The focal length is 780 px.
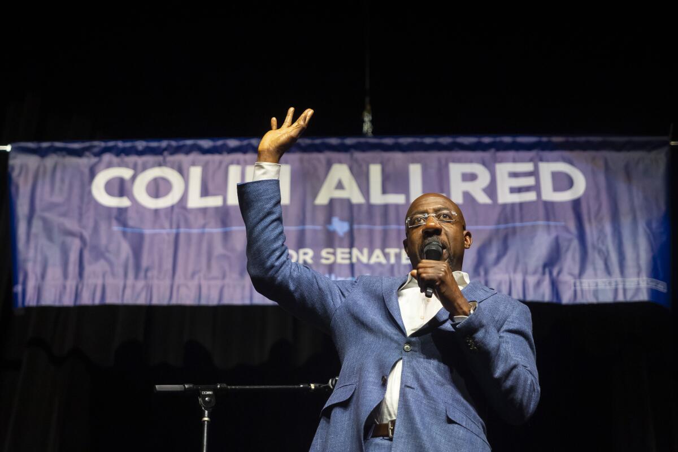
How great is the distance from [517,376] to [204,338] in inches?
83.2

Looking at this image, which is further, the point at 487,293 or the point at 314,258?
the point at 314,258

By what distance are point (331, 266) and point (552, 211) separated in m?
1.00

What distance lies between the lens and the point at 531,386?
1.83 m

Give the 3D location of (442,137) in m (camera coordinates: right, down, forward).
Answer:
(0.48, -0.41, 3.59)

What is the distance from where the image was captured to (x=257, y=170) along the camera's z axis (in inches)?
80.3

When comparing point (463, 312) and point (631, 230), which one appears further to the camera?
point (631, 230)

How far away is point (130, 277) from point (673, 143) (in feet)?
8.28

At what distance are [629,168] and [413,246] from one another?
5.72 feet

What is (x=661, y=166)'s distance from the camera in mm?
3463

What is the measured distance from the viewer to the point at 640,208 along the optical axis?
340cm

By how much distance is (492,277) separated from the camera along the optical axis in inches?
130

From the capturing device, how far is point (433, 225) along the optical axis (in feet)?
6.59

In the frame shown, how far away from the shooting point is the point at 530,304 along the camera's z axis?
3.62 m

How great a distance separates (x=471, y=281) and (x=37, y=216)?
2268mm

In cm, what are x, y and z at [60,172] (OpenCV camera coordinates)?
(-130, -25, 363)

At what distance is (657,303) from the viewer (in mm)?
3232

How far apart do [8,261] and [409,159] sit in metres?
2.02

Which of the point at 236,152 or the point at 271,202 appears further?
the point at 236,152

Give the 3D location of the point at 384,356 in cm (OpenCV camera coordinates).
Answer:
(11, 31, 186)

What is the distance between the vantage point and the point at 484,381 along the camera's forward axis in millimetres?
1813
